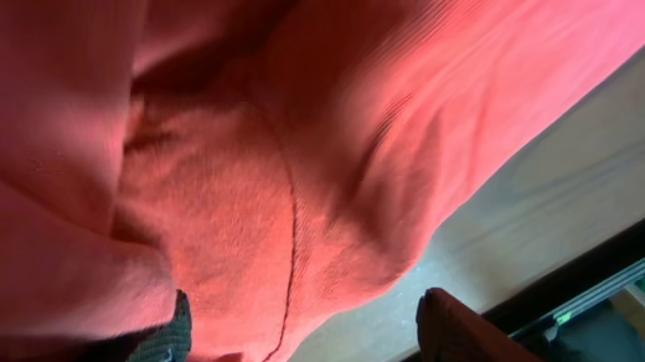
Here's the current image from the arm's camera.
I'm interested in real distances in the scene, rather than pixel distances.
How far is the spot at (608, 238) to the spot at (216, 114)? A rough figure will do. Approximately 32 cm
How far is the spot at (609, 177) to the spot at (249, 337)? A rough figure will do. Approximately 21 cm
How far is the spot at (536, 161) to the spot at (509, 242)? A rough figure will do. Approximately 7 cm
